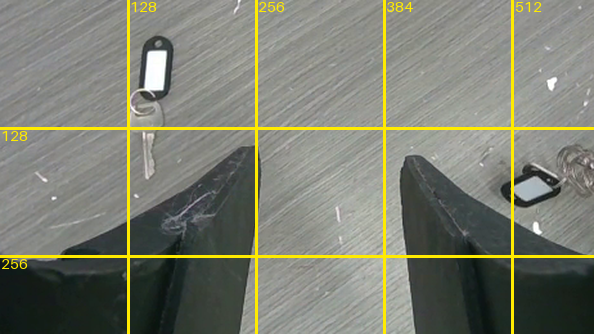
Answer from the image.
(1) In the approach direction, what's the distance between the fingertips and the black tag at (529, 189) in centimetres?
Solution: 8.4
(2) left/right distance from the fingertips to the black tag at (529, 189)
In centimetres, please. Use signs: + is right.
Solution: 12.9
